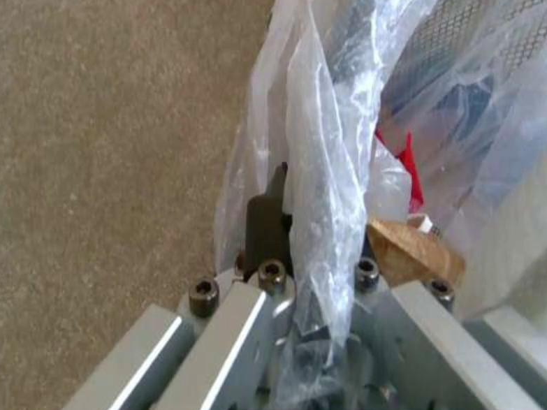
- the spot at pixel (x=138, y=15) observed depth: 0.451 m
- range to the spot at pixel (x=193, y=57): 0.450 m
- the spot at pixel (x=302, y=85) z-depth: 0.112 m
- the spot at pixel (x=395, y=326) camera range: 0.093 m
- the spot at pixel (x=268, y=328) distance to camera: 0.096 m
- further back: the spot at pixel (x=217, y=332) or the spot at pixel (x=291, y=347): the spot at pixel (x=291, y=347)
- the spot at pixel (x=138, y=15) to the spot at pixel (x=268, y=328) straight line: 0.455 m
